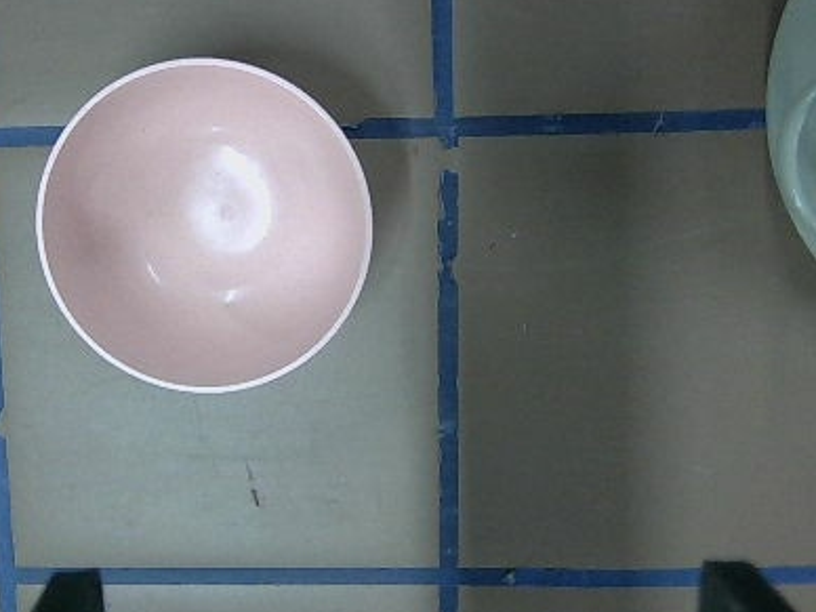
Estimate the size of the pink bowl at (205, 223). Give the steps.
True span ≈ 14.7 cm
Edges: (36, 226), (371, 226)
Span in pixels = 371 - 36 = 335 px
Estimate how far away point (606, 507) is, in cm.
50.8
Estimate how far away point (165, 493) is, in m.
0.520
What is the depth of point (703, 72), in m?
0.475
